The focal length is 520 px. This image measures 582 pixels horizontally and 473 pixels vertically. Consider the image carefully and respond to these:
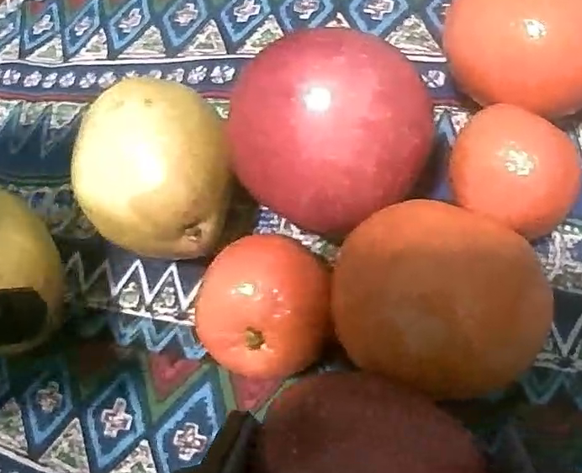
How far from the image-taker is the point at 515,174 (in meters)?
0.148

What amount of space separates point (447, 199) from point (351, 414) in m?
0.113

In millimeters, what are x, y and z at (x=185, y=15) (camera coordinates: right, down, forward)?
(-62, -122, 267)

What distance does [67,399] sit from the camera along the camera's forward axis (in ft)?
0.640

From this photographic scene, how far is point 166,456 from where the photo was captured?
17.5 cm

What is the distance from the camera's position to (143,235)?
175mm

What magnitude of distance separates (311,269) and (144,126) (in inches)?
2.98

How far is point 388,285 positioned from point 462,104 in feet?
0.370

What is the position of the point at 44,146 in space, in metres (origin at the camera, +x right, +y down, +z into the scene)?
(-0.134, -0.051, 0.257)

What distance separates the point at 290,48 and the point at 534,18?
8.4 cm

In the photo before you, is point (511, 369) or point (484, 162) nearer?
point (511, 369)

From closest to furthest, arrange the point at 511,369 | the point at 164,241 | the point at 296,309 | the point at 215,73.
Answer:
the point at 511,369, the point at 296,309, the point at 164,241, the point at 215,73

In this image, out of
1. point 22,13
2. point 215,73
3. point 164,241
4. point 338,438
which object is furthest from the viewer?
point 22,13

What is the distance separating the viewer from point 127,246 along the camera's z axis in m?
0.187

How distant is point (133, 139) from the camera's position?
0.170 metres

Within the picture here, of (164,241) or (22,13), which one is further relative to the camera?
(22,13)

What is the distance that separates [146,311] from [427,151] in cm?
12.5

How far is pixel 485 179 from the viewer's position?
15.4 cm

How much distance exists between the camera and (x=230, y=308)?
6.03 inches

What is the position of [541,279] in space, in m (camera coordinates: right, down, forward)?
(0.067, 0.011, 0.128)

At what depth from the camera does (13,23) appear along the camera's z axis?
30.2cm

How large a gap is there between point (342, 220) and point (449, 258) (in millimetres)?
42
